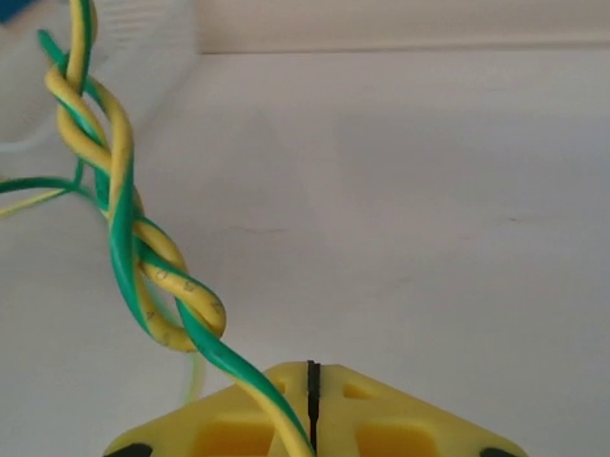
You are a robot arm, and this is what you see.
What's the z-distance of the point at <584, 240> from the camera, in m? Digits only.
0.37
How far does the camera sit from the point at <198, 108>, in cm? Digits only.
66
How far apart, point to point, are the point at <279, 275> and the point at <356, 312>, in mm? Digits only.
82
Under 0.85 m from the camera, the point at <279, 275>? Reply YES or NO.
YES
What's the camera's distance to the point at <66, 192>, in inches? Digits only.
24
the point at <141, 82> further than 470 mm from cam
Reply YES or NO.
YES
